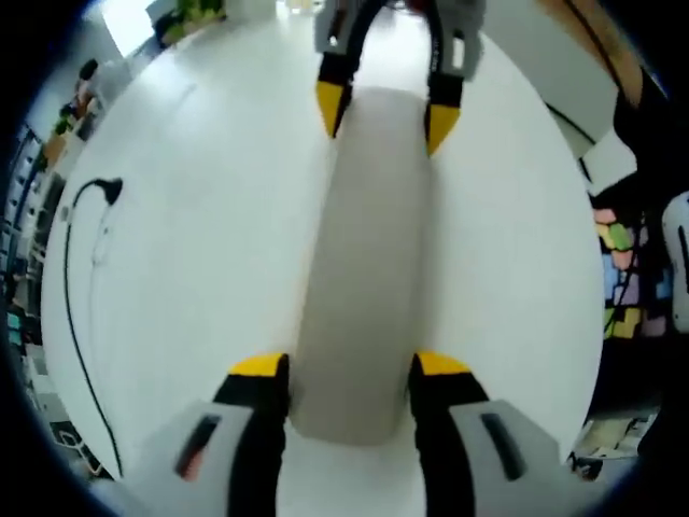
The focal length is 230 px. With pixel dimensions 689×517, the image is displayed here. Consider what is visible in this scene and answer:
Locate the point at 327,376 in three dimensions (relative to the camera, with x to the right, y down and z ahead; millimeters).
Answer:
(-11, 55, 91)

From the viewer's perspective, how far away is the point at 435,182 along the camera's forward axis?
0.496ft

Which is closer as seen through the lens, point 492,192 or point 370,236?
point 370,236

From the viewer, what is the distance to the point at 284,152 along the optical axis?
15.8 cm

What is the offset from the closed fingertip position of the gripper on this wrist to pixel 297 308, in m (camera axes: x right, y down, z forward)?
(-0.029, -0.019, 0.004)

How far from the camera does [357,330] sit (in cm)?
9.7

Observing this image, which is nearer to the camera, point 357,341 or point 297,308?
point 357,341

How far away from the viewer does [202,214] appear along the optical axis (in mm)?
145

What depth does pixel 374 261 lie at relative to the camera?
0.105 meters

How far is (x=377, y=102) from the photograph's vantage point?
0.140 m

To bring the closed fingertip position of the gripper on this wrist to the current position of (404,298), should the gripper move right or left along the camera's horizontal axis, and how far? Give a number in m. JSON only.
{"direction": "right", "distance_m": 0.027}

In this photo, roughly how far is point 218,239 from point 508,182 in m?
0.238

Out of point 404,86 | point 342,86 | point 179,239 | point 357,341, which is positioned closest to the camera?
point 357,341

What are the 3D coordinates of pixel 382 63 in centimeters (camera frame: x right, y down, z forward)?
(3.9, -23.7, 20.0)

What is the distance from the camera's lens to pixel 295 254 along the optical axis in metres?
0.137

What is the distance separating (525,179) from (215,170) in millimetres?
279

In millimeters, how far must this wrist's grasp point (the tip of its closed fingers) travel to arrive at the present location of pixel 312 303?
40

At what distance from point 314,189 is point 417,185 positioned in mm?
69

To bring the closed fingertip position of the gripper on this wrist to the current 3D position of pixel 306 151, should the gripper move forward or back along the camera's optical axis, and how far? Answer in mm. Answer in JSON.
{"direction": "forward", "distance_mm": 34}

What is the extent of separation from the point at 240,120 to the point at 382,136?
14.6cm

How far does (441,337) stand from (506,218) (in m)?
0.106

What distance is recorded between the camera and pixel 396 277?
0.340ft

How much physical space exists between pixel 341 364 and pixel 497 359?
110 millimetres

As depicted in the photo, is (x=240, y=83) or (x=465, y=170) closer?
(x=465, y=170)

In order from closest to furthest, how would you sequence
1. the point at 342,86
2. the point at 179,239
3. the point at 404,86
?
the point at 342,86, the point at 179,239, the point at 404,86

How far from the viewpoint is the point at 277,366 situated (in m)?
0.087

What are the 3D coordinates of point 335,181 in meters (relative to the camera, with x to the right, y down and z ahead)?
(-0.009, -0.040, 0.119)
